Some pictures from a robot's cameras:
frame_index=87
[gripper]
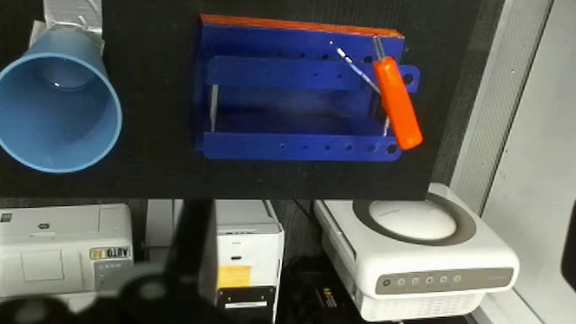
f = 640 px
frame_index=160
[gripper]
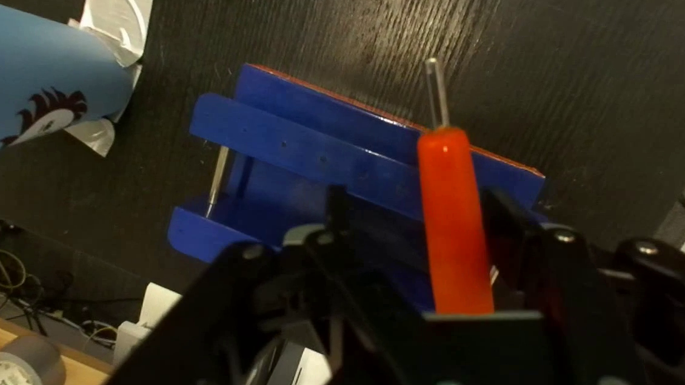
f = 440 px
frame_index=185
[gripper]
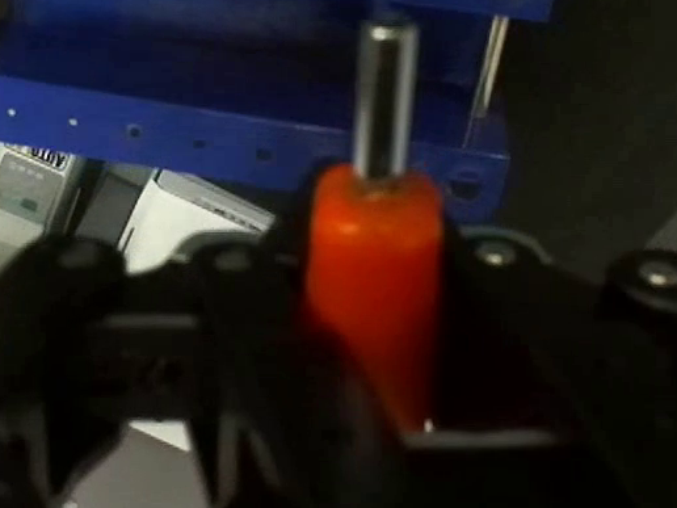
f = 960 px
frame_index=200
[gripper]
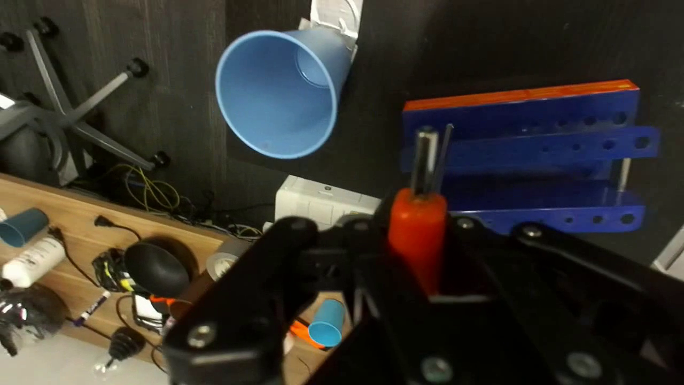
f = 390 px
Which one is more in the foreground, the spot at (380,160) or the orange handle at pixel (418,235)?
The orange handle at pixel (418,235).
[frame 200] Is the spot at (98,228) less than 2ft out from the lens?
No.
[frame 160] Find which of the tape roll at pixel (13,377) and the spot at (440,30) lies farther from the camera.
The tape roll at pixel (13,377).
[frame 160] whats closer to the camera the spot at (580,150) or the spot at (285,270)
The spot at (285,270).
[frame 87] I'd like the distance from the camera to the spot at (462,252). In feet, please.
4.9ft.
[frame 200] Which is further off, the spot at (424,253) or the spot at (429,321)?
The spot at (424,253).
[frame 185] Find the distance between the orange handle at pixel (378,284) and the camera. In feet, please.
0.4ft.
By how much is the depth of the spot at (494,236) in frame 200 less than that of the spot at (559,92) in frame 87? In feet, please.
5.3ft.
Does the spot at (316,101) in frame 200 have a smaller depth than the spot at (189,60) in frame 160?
No.
